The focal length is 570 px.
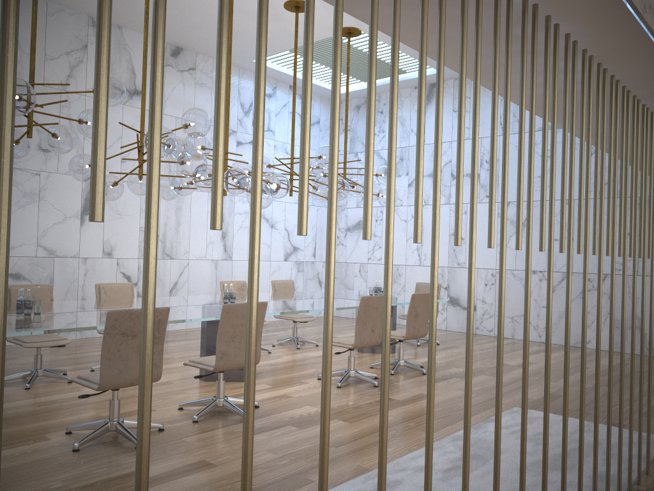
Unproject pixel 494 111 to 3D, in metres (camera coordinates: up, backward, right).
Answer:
(0.47, -1.99, 0.59)

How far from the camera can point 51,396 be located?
5371 millimetres

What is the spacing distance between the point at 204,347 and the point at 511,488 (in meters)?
3.68

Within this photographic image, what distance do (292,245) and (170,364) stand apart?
18.1 feet

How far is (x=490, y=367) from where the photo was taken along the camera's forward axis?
752cm

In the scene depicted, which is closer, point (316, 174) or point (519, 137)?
point (519, 137)

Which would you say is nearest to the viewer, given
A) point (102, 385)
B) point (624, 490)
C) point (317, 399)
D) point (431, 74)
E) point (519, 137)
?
point (519, 137)

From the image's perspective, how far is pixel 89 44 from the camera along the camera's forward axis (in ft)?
28.8

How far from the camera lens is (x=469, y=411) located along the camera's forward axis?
73.7 inches

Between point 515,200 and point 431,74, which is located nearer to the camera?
point 515,200

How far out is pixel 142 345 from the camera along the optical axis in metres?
0.98

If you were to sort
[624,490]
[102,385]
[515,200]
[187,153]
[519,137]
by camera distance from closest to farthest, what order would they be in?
[519,137]
[624,490]
[102,385]
[187,153]
[515,200]

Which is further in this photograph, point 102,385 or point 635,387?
point 635,387

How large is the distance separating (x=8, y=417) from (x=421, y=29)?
15.3 ft

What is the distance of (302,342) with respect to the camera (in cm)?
904

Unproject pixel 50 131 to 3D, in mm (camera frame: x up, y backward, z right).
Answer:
(1075, -5341, -2605)

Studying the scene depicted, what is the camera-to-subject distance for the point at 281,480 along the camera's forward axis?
3.56 m

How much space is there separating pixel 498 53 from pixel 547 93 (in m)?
0.48

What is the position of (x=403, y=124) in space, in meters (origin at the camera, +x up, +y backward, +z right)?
(2.56, -12.05, 1.62)

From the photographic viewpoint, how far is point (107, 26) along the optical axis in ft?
3.00

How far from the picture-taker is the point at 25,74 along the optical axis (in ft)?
26.5

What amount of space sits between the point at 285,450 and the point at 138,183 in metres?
3.36

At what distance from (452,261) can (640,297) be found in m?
3.36
